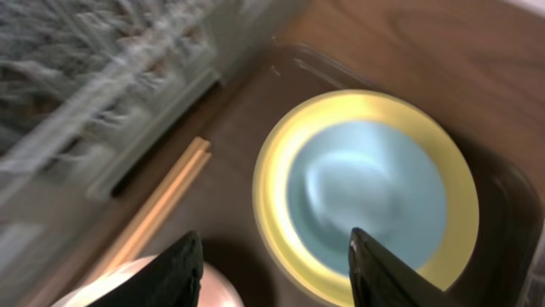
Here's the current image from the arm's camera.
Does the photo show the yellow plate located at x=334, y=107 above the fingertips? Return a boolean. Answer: True
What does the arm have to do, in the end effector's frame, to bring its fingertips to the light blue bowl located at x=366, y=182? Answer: Right: 8.8 centimeters, down: 6.0 centimeters and forward: 14.9 centimeters
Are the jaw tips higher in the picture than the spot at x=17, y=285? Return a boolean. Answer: True
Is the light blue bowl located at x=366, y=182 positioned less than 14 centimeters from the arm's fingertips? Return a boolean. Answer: False
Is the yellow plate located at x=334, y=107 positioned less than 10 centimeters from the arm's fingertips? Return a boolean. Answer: False
